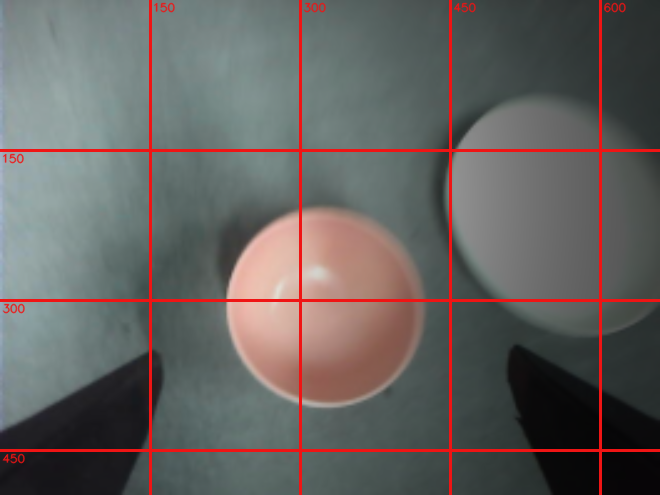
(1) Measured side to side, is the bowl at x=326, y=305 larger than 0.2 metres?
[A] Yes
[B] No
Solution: [B] No
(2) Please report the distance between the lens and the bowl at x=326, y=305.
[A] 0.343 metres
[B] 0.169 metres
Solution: [A] 0.343 metres
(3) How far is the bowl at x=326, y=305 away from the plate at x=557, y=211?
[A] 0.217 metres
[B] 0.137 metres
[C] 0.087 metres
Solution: [A] 0.217 metres
